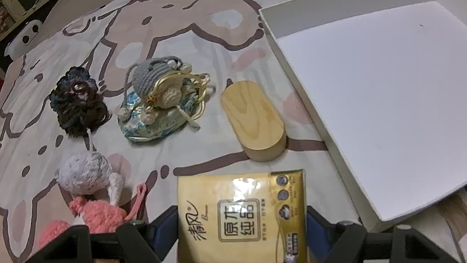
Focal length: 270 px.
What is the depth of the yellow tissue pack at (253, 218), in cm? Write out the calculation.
Physical size ≈ 6.3 cm
Edges: (178, 221), (305, 217)
Size in pixels = √((305 - 178)² + (221 - 217)²) = 127 px
Depth = focal length · physical size / size in pixels = 270 · 6.3 / 127 = 13.4 cm
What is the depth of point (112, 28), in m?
0.455
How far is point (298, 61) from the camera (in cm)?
29.5
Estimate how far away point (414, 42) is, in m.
0.272
